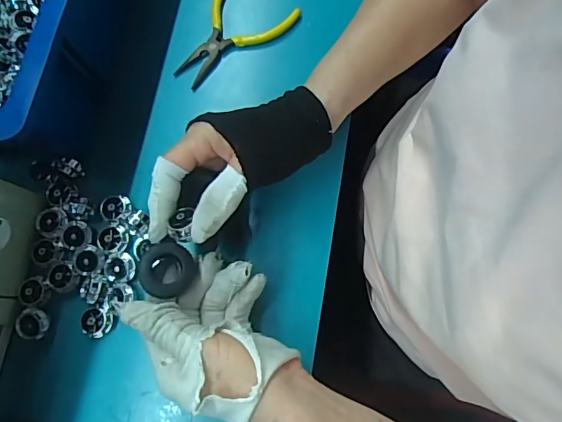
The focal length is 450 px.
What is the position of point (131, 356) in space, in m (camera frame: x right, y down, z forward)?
(-0.117, 0.113, 0.365)

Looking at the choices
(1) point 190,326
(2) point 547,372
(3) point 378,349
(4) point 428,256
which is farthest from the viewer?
(3) point 378,349

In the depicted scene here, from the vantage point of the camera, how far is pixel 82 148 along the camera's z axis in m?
0.399

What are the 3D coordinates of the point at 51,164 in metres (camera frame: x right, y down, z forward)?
(-0.191, -0.040, 0.381)

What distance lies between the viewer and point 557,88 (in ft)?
0.692

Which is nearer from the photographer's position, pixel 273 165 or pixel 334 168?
pixel 273 165

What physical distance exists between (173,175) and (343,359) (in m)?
0.302

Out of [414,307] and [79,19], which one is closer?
[414,307]

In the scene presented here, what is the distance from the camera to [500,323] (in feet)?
0.791

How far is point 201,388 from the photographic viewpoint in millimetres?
276

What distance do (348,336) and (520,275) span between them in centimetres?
28.7

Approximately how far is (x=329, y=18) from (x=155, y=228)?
25.6 centimetres

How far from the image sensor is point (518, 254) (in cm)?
23.2

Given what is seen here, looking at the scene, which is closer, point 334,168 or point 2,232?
point 2,232

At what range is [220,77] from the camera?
0.411 m

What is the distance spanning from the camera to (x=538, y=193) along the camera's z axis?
221mm

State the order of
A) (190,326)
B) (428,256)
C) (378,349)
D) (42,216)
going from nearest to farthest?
(190,326)
(428,256)
(42,216)
(378,349)

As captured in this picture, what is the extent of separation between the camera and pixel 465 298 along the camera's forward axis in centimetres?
27.0

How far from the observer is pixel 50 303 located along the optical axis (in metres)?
0.370

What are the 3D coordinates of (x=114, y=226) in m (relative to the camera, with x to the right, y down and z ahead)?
(-0.137, 0.012, 0.379)

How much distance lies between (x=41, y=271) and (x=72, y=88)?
0.156 m

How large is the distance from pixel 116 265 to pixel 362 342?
0.273m

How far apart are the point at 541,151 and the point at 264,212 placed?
0.219 metres
